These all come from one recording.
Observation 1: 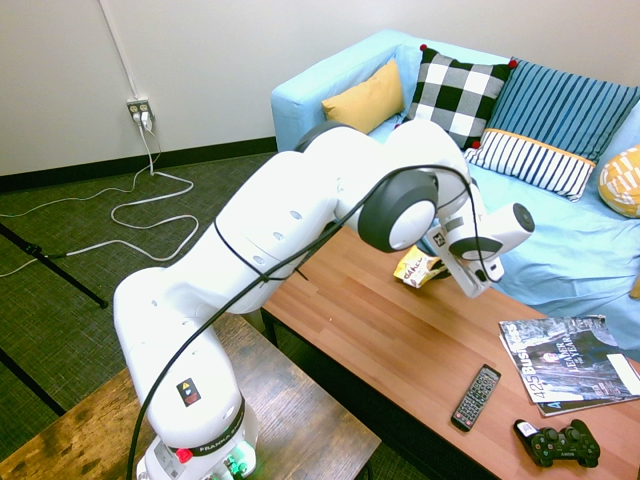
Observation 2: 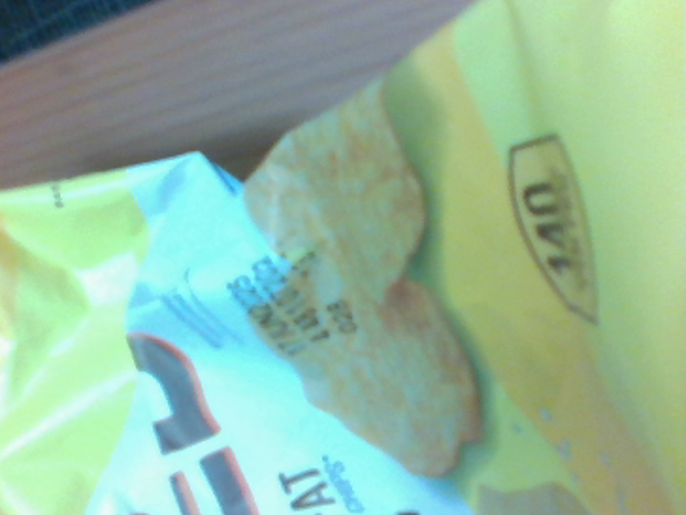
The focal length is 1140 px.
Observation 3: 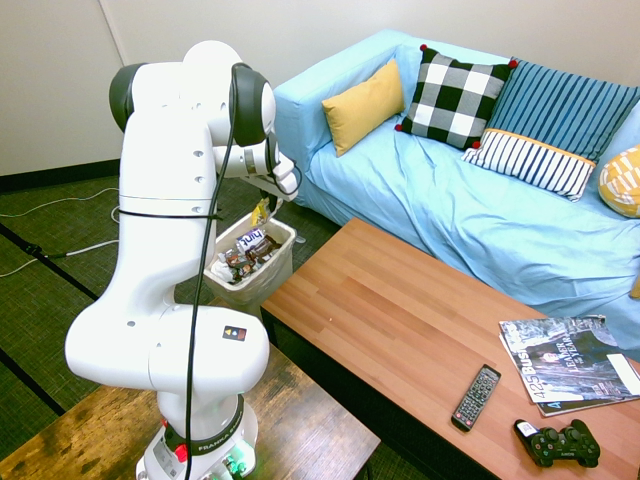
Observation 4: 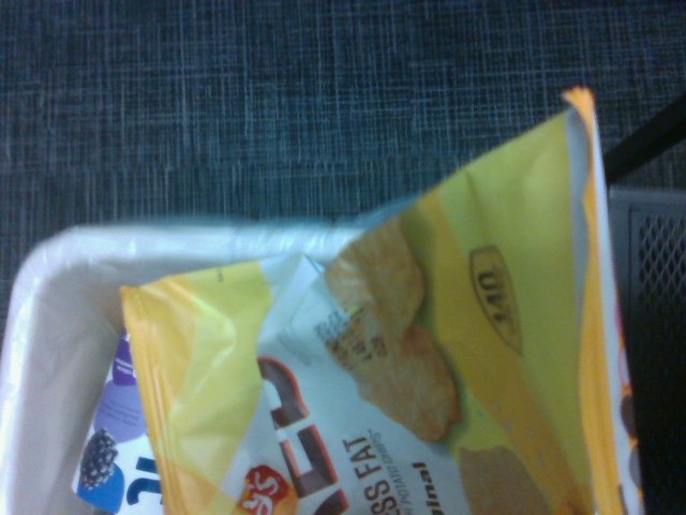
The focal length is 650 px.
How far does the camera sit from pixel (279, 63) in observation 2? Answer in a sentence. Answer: The distance between the lens and pixel (279, 63) in observation 2 is 19.2 cm.
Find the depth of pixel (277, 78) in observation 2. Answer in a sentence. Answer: From the lens, pixel (277, 78) in observation 2 is about 19.3 cm away.
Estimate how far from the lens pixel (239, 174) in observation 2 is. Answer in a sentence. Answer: Relative to the camera, pixel (239, 174) in observation 2 sits at a depth of 20.0 cm.
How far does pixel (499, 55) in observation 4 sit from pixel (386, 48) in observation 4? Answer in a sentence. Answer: Pixel (386, 48) in observation 4 and pixel (499, 55) in observation 4 sit about 7.1 cm from each other.
